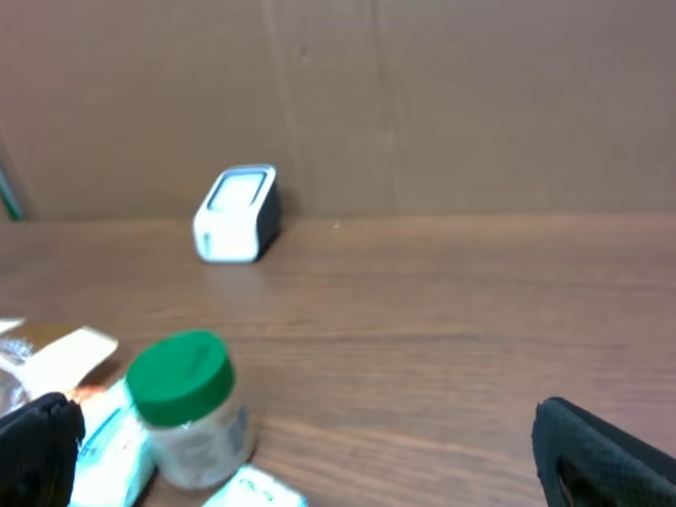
Check whether the distance from the camera to the spot at (x=297, y=444) is below 40 centimetres. (yes/no)
Answer:
Yes
What is the range offset of the spot at (x=569, y=138) behind the spot at (x=254, y=480)? Tell me briefly.
Answer:
That's about 27 centimetres.
Judging by depth only, is the spot at (x=44, y=124) nearer to the viewer than the spot at (x=576, y=358)? (yes/no)
Answer:
No
